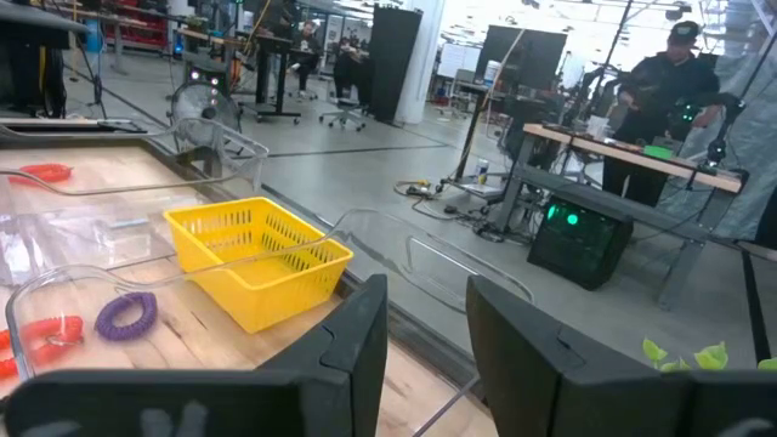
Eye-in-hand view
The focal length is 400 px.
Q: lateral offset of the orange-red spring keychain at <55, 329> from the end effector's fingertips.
Left: 255 mm.

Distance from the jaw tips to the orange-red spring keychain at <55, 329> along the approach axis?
~142 mm.

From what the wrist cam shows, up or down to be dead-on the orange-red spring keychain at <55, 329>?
Down.

